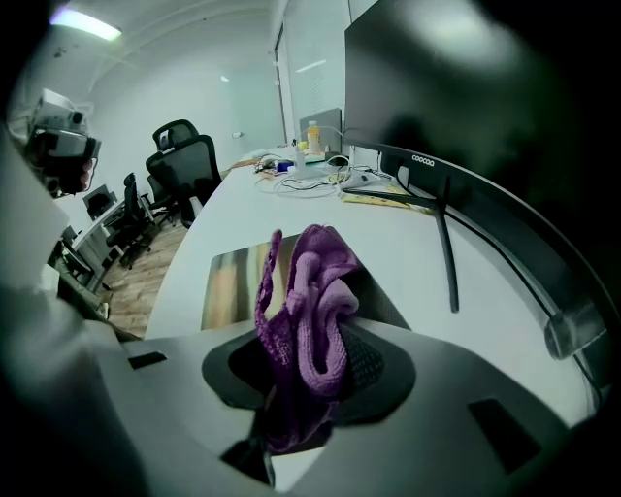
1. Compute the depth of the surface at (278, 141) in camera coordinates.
2153 mm
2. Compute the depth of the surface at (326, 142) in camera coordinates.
751 mm
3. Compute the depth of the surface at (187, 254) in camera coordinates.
218 mm
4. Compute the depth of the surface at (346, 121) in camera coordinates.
339 mm
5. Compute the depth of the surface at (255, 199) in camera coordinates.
362 mm
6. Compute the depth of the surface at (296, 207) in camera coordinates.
306 mm
